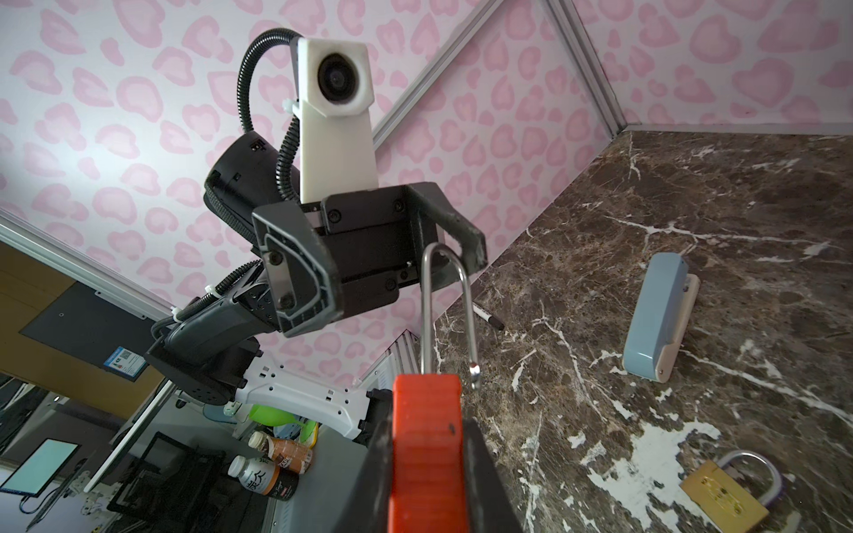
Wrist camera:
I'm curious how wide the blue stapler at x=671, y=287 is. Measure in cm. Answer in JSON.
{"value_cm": 6.8}

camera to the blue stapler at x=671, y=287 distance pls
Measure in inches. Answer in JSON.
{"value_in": 14.3}

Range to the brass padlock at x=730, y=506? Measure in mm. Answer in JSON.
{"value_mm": 265}

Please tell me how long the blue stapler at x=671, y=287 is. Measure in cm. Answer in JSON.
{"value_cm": 14.9}

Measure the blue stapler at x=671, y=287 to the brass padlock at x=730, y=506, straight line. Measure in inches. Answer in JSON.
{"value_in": 8.0}

